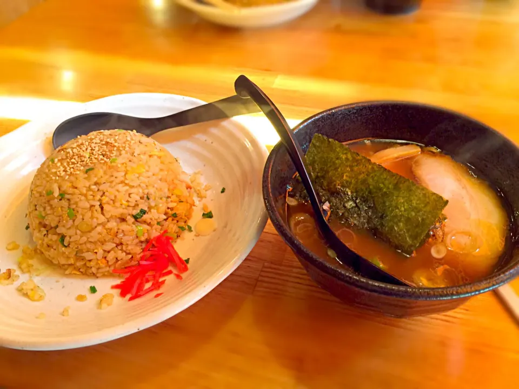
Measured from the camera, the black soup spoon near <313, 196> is 0.346m away.
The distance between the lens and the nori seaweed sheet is 0.352m.
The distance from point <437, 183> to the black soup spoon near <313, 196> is 0.088m.
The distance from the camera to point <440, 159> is 0.387m.
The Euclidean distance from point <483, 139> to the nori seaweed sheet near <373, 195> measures 0.082m.
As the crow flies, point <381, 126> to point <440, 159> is 0.045m.
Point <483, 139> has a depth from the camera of 0.365m.
